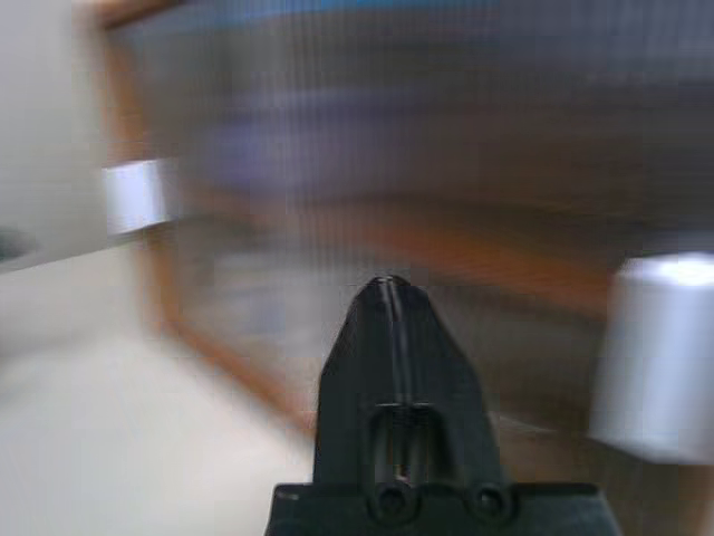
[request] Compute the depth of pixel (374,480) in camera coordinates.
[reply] 6.4 cm
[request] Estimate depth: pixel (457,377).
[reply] 7.3 cm
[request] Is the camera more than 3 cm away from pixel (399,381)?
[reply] Yes
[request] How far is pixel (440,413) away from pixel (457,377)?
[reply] 0.9 cm
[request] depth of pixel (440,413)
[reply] 6.7 cm
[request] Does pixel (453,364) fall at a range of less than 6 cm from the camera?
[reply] No
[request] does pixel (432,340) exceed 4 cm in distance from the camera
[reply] Yes
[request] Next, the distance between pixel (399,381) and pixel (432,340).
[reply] 1.3 cm
